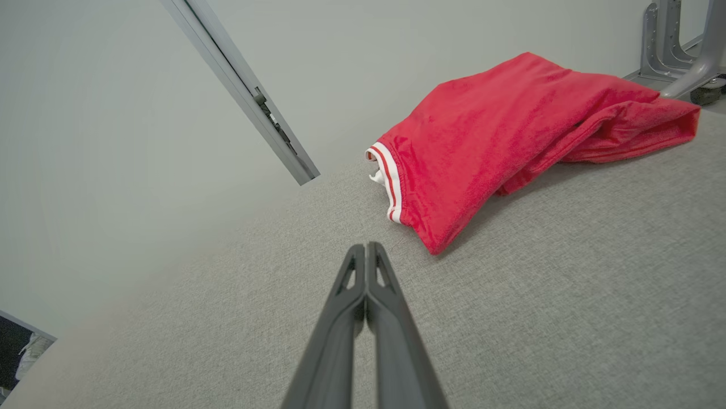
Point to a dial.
No dial visible.

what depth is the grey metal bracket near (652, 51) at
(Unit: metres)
0.684

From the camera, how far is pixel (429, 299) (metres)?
0.190

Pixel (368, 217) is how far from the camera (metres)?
0.276

